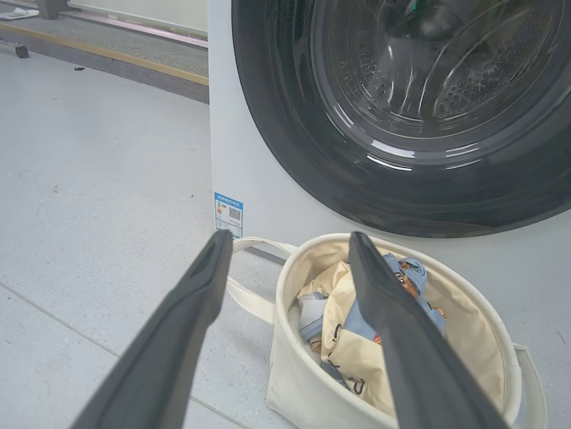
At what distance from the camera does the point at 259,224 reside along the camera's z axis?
0.621 m

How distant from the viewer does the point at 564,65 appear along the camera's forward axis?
282 mm

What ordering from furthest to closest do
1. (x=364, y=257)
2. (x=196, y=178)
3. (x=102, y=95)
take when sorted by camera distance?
1. (x=102, y=95)
2. (x=196, y=178)
3. (x=364, y=257)

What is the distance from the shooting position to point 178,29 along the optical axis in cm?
139.4

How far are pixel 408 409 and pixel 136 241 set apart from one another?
2.431ft

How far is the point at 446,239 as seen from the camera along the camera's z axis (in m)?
0.460

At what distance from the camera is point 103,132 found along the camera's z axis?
1040 mm

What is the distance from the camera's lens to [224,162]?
0.550 m

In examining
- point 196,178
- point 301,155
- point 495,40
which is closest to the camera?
point 495,40

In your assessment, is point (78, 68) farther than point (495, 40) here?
Yes

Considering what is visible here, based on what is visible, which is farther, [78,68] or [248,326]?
[78,68]

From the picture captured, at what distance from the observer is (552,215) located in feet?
1.118

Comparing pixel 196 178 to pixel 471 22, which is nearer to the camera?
pixel 471 22

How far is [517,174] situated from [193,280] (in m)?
0.402

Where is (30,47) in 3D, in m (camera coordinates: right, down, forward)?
(-1.319, -0.862, 1.490)

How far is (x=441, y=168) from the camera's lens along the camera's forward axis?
396 mm

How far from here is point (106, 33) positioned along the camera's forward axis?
4.688ft

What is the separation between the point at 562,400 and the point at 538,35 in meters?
0.650

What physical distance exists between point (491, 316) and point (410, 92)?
320 millimetres

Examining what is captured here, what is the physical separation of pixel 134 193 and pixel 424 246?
0.739m

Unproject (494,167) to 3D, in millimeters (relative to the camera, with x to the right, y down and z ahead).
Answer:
(262, -58, 351)

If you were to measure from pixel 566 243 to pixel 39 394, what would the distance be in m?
0.816

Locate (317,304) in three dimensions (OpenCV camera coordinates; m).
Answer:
(0.045, 0.127, 0.416)
